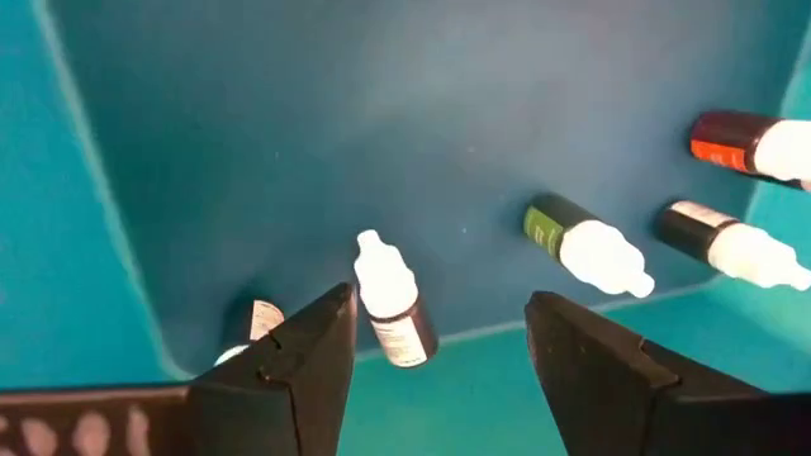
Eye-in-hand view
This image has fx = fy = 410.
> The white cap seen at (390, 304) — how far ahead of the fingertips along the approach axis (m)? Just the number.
0.01
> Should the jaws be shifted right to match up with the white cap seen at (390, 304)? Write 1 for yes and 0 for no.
0
